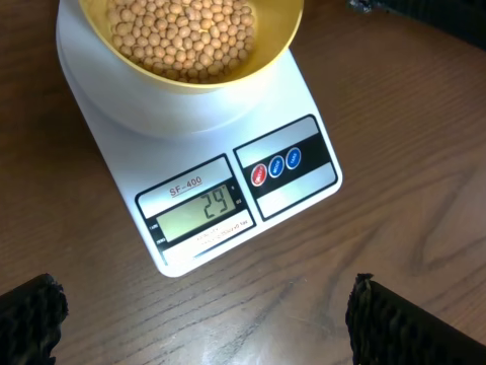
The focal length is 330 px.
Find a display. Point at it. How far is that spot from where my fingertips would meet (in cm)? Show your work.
Where the fingertips would meet: at (207, 299), depth ≈ 9.5 cm
Display: at (211, 204), depth ≈ 22.5 cm
Ahead = object depth − fingertip depth = 22.5 − 9.5 = 13.0 cm
Right of the fingertips ≈ 0.1 cm
Down from the fingertips ≈ -1.9 cm
Distance = √(ahead² + right² + down²) = √(13.0² + 0.1² + (-1.9)²) = 13.1 cm
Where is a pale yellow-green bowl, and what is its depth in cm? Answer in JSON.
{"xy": [269, 15], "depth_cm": 20.2}
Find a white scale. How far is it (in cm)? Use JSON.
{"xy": [220, 156], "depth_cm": 22.5}
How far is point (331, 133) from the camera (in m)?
0.268
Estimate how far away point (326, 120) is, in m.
0.269
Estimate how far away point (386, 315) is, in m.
0.083
